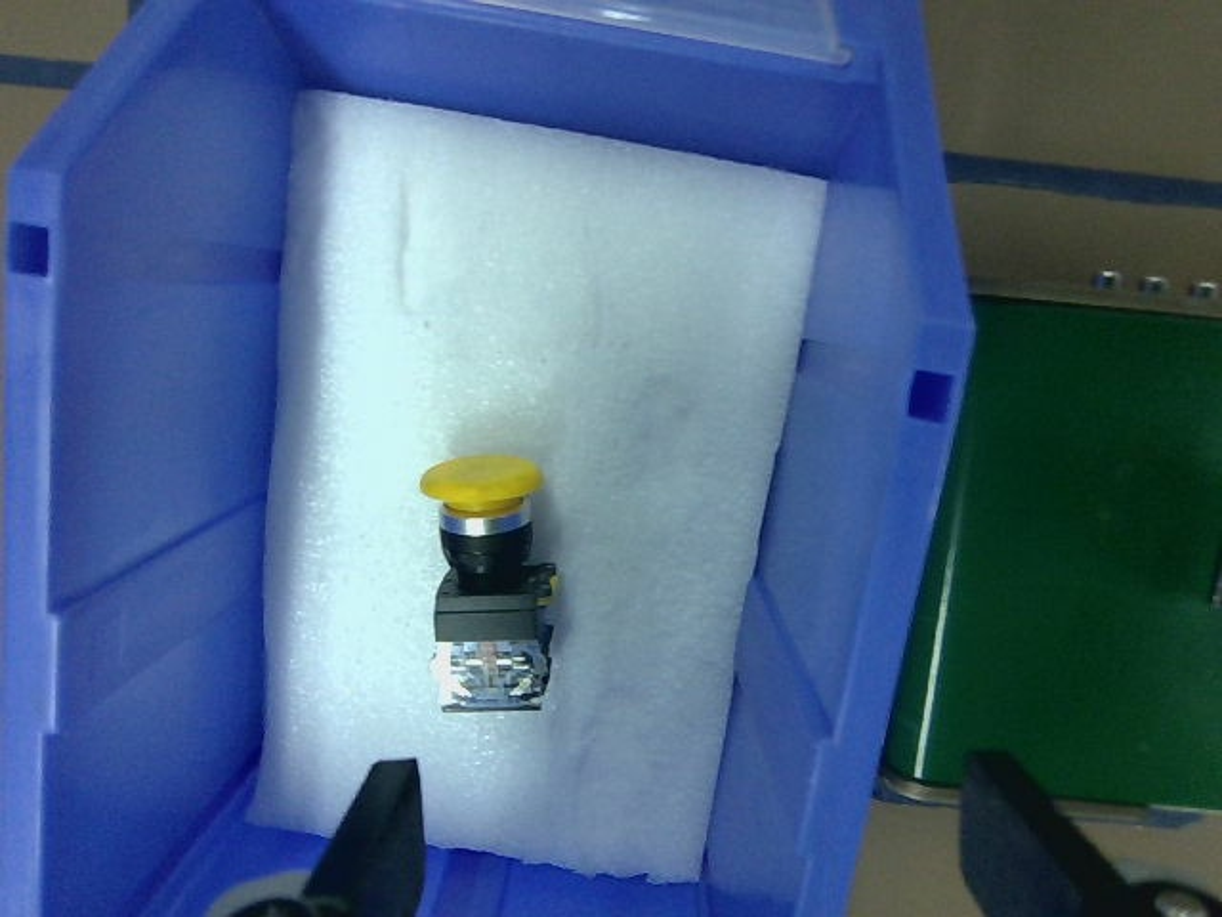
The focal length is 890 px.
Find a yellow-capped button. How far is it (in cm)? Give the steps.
Pixel: (472, 482)
Edges: (421, 484), (541, 484)
Size in pixels = 541 − 421 = 120 px
True size ≈ 3.7 cm
Depth = focal length × true size ÷ size in pixels = 890 × 3.7 ÷ 120 = 27.4 cm
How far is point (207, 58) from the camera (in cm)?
22.8
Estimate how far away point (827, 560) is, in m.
0.224
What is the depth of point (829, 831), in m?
0.203
